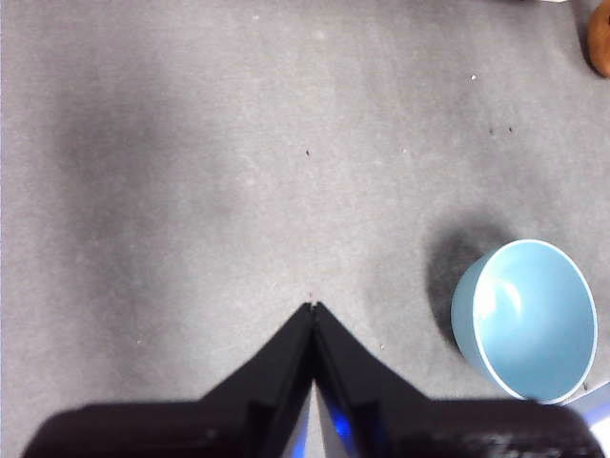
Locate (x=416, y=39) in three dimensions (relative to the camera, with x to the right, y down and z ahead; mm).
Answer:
(95, -173, 396)

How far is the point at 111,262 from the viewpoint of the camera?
0.911ft

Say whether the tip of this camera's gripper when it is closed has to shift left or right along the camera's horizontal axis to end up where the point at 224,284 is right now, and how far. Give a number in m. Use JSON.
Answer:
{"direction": "left", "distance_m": 0.062}

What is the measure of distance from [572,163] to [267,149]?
315 mm

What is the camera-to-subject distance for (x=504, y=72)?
42.7cm

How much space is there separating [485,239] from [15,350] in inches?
14.04

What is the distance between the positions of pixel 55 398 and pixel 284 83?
10.45 inches

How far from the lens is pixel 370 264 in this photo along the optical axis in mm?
340

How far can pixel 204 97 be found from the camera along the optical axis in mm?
319

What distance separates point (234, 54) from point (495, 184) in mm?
254

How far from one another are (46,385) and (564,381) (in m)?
0.350

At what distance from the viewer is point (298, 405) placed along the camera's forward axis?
97mm

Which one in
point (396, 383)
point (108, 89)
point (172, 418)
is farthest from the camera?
point (108, 89)

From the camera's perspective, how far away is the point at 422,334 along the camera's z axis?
34.6 cm

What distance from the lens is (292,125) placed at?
339mm

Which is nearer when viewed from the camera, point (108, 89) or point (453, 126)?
point (108, 89)

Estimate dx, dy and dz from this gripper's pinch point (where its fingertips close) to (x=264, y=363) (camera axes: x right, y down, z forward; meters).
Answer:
(-0.011, -0.001, -0.030)

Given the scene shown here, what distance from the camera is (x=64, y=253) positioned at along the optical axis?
270 mm

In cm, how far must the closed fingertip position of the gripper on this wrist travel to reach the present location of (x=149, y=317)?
19.1

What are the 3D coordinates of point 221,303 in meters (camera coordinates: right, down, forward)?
(-0.062, 0.051, 0.296)

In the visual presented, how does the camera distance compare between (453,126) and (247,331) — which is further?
(453,126)

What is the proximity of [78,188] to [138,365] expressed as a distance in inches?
4.70

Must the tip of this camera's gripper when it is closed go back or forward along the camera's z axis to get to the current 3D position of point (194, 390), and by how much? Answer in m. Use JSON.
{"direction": "forward", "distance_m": 0.158}

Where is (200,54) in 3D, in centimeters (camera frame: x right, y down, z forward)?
(-8.3, -13.0, 32.3)

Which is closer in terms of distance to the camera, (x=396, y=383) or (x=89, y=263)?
(x=396, y=383)

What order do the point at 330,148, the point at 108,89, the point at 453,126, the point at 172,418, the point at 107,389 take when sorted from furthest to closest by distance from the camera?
the point at 453,126 → the point at 330,148 → the point at 108,89 → the point at 107,389 → the point at 172,418

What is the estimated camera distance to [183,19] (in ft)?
1.063
